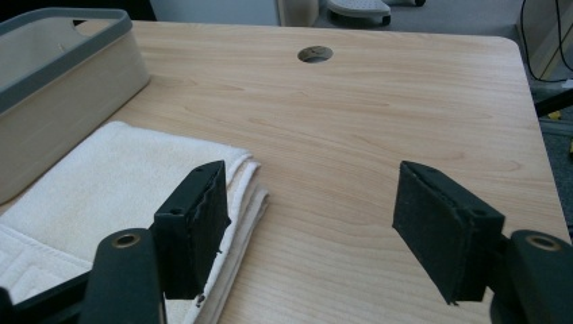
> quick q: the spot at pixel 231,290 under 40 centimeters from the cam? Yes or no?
yes
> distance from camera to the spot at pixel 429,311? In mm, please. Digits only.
176
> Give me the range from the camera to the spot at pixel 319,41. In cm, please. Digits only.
43.8
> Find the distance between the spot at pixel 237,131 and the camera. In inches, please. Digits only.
12.4
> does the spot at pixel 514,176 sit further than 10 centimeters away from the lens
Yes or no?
yes
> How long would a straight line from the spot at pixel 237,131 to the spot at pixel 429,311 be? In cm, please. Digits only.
23.1
